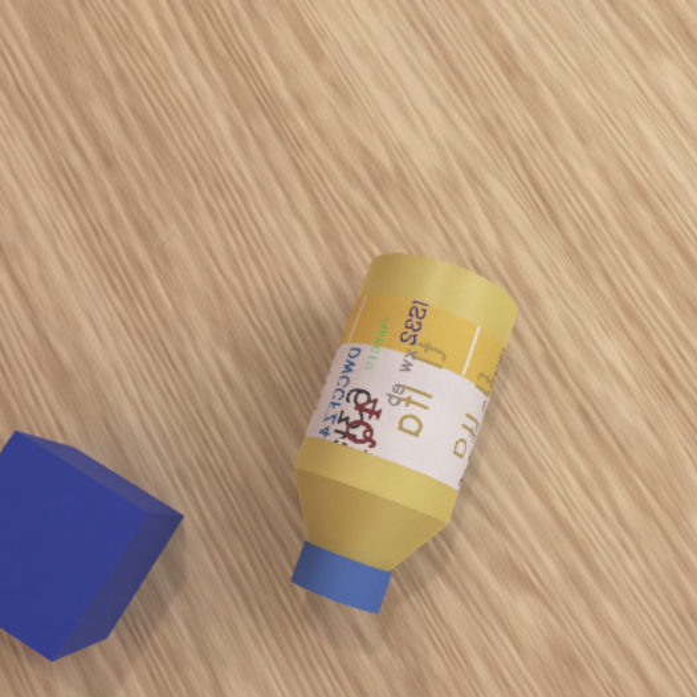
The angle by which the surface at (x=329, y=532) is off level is 42°.
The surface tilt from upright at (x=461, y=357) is 62°.
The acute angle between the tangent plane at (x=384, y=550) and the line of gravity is 43°.
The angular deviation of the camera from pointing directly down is 13°.
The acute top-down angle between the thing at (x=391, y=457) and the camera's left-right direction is 70°.
